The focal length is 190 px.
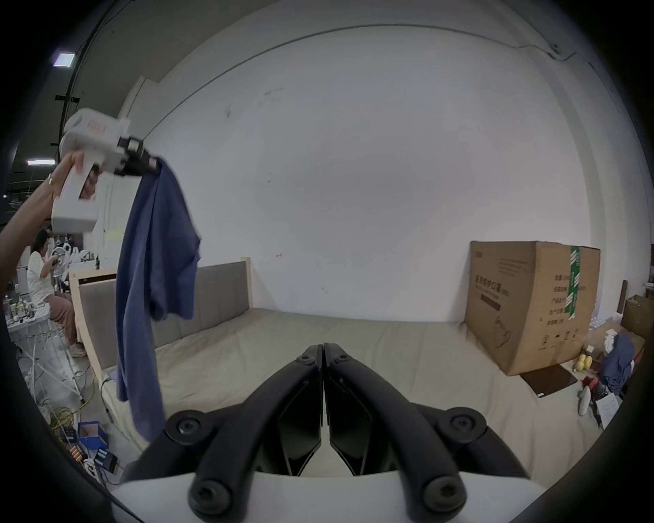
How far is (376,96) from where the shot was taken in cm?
102.0

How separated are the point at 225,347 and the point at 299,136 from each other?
141.4cm

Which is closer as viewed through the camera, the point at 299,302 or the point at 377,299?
the point at 377,299

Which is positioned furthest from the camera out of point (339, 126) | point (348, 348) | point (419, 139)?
point (339, 126)

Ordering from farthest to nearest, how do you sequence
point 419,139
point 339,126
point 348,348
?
point 339,126 → point 419,139 → point 348,348

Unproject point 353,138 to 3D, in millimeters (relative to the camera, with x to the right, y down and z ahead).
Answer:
(171, -814, 1107)

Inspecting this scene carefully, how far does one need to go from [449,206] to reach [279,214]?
3.637 ft

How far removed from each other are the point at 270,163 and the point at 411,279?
1.28 meters

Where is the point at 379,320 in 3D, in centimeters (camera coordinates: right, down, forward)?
(33.3, 36.7, 115.6)

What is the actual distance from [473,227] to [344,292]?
0.92 metres

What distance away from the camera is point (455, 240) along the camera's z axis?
0.99m

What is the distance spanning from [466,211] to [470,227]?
0.10 meters

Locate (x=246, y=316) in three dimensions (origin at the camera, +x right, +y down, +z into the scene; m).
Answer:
(-0.545, 0.370, 1.210)

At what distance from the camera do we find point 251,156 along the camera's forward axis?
1.33 m

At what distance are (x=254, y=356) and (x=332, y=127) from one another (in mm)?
1442

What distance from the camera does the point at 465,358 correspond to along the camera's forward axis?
61.8 cm

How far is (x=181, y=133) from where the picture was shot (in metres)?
1.64

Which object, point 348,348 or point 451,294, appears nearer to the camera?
point 348,348

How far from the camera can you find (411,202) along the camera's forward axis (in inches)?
41.34

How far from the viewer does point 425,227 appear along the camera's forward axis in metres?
1.04

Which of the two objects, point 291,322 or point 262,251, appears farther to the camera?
point 262,251

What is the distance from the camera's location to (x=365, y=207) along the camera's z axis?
1133mm

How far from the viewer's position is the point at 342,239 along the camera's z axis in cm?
119.4
